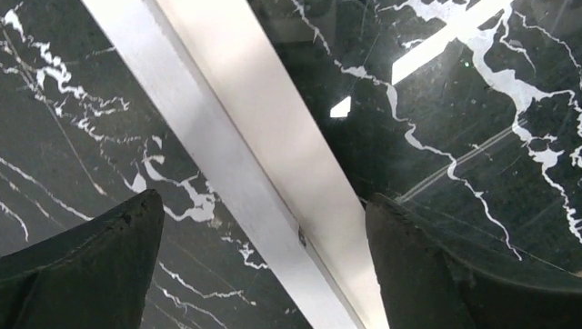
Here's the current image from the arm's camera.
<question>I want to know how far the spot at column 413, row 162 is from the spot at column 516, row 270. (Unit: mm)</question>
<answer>87 millimetres</answer>
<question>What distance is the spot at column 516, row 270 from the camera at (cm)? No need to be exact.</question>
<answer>8 centimetres</answer>
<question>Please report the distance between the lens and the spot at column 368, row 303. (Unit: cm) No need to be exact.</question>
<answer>17 centimetres</answer>
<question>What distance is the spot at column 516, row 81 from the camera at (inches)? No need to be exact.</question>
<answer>6 inches</answer>
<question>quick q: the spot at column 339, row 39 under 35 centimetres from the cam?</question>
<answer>yes</answer>
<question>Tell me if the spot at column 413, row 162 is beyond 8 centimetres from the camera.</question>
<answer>yes</answer>
